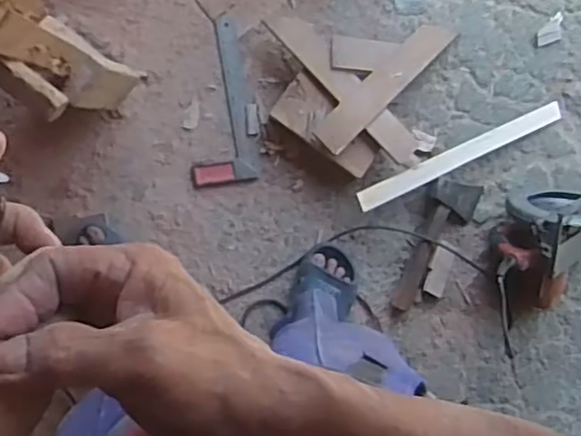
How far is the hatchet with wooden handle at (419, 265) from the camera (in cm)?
136.5
